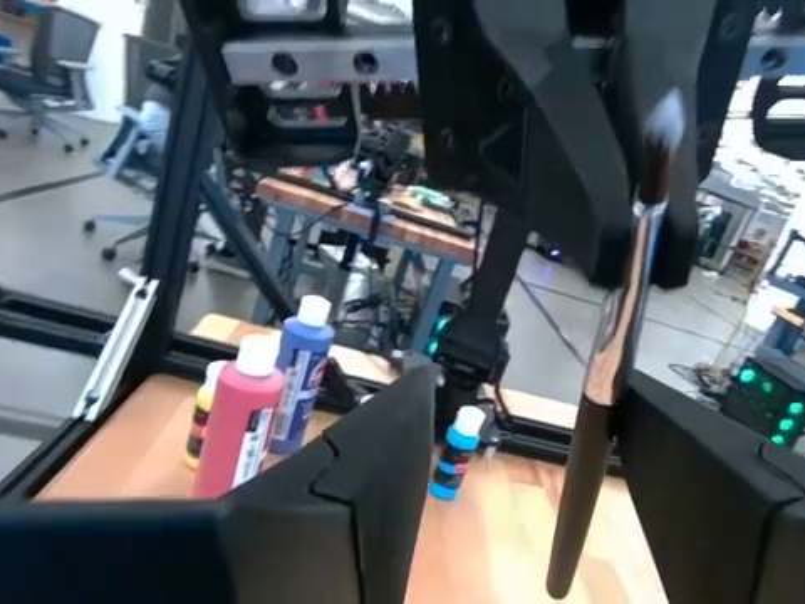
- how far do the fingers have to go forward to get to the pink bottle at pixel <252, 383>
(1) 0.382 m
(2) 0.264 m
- 2
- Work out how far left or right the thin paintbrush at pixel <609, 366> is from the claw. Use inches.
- right: 0.5 in
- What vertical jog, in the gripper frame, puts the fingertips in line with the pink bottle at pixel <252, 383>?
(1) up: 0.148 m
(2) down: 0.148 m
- 2
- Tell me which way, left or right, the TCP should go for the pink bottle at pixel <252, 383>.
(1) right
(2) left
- 2
